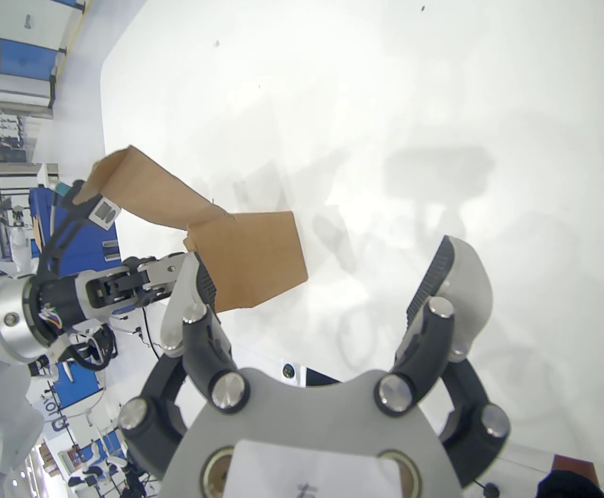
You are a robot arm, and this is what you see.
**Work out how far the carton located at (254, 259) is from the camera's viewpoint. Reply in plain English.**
20.0 cm.

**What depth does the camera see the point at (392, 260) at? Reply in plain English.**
About 19.5 cm from the camera.

